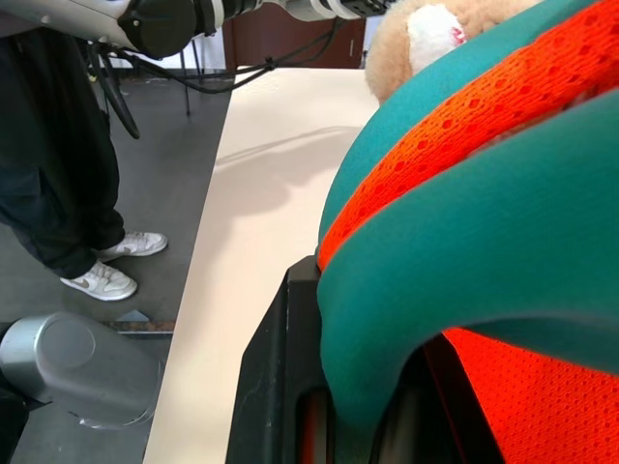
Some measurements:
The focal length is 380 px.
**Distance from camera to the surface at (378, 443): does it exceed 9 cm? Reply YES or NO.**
NO

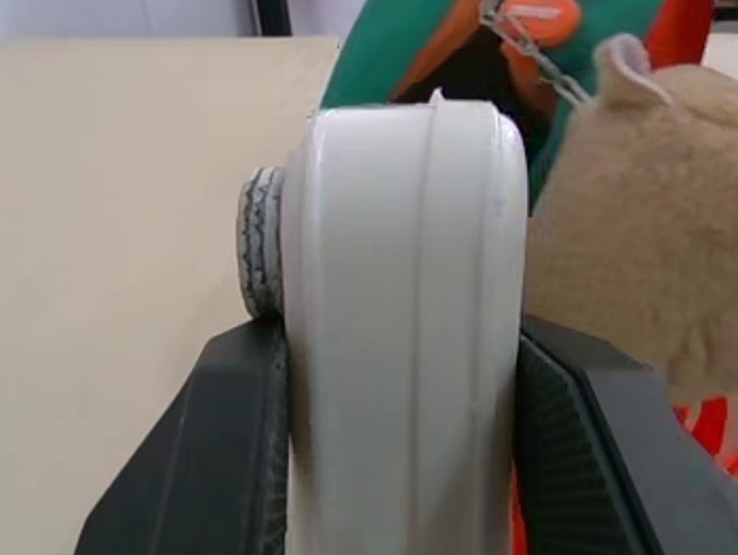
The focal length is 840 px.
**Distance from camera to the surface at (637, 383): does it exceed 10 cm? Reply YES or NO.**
NO

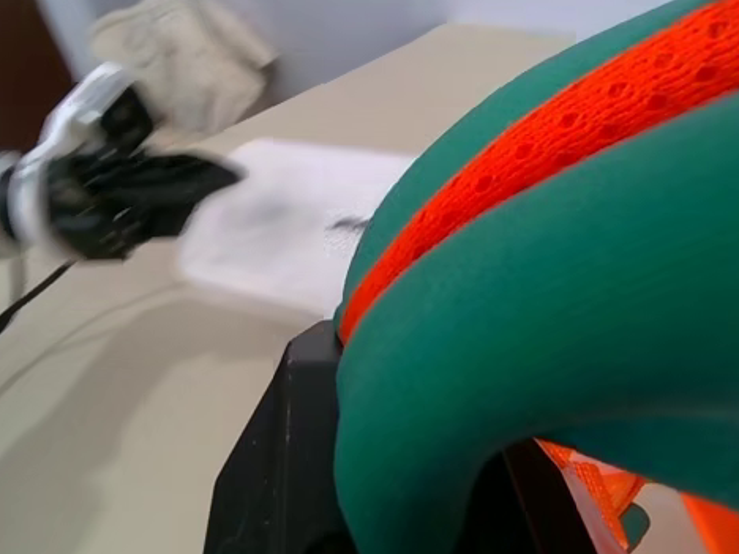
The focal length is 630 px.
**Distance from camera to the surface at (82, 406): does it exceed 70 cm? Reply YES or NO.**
NO

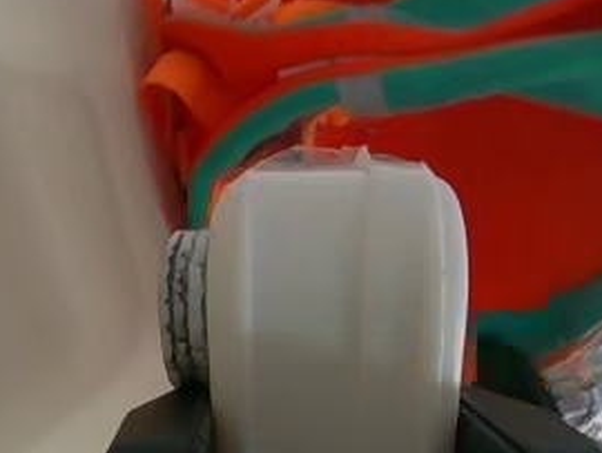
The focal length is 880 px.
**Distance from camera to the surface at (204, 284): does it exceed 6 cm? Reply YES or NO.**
YES

